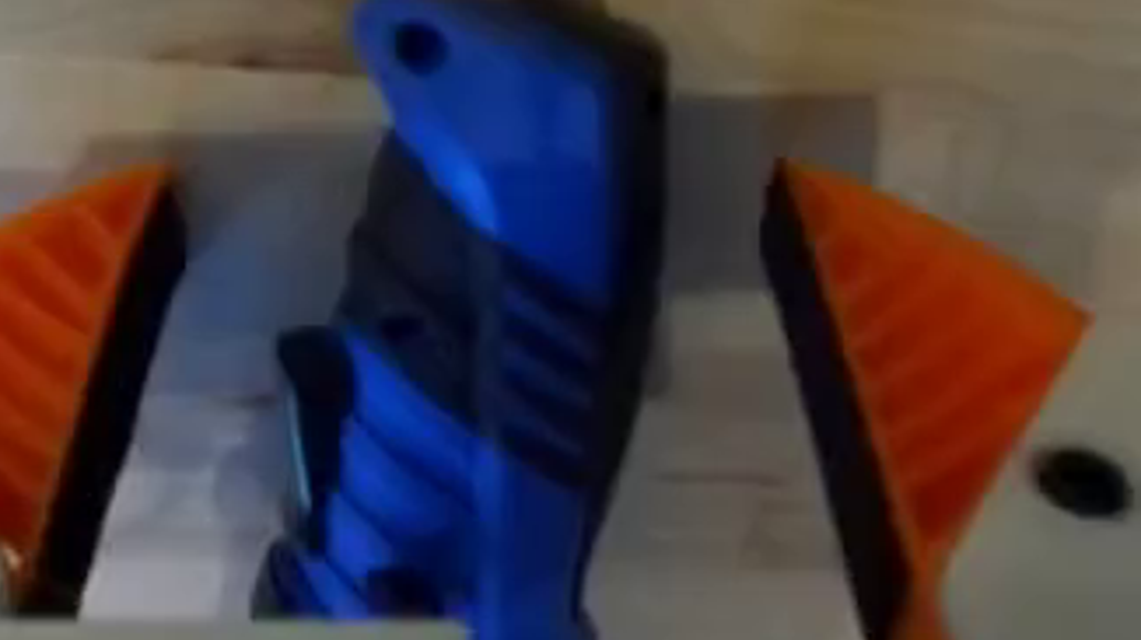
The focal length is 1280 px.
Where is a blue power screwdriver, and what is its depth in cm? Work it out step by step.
Pixel: (467, 375)
Edges: (283, 352), (630, 417)
Size in the image = sqrt((630 - 283)**2 + (417 - 352)**2) = 353 px
True size ~ 5.2 cm
Distance from the camera = focal length * true size / size in the image = 1280 * 5.2 / 353 = 18.9 cm
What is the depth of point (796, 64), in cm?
20.4
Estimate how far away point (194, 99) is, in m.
0.197
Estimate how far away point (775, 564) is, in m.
0.239
